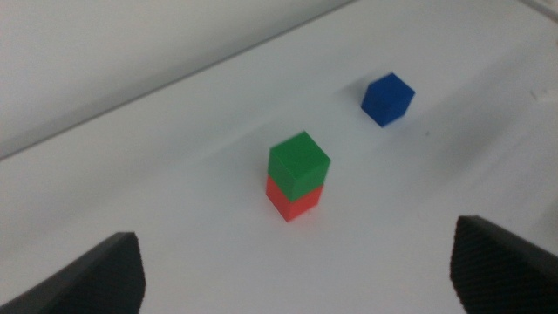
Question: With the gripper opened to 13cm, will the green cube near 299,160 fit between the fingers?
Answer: Yes.

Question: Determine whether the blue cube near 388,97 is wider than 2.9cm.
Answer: Yes.

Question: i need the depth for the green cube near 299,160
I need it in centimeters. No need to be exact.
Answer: 43cm.

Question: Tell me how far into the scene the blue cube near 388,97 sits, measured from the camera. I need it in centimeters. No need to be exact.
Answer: 58cm.

